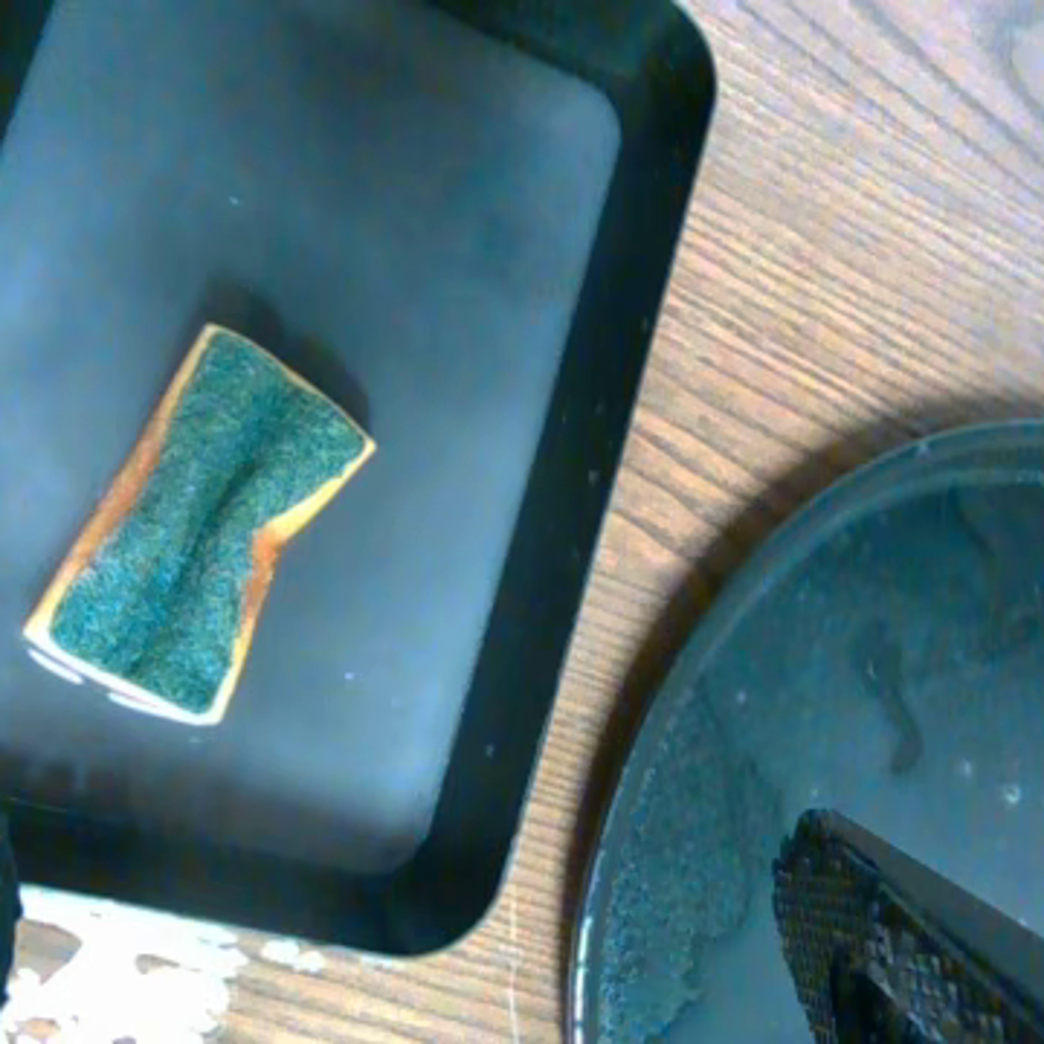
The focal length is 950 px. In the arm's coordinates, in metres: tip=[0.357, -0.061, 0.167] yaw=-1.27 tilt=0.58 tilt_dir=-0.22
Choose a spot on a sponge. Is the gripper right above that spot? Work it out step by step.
Sponge: pixel (253, 448)
Where the gripper would land: (213, 679)
Offset right in the image: about 0.009 m
Offset up in the image: about 0.058 m
Image right, in the arm's axes = (cos(yaw), sin(yaw)) = (cos(-1.27), sin(-1.27)) = (0.296, -0.955)
Image up, in the arm's axes = (-sin(yaw), cos(yaw)) = (0.955, 0.296)
Move = offset right * image right + offset up * image up = 0.009 * (0.296, -0.955) + 0.058 * (0.955, 0.296) = (0.058, 0.009) m
New position = tip + move = (0.357, -0.061) + (0.058, 0.009) = (0.415, -0.052) m
Length of the move = sqrt(0.058^2 + 0.009^2) = 0.059 m
Lined up (within 0.02 m)? 0.059 >= 0.02, so no
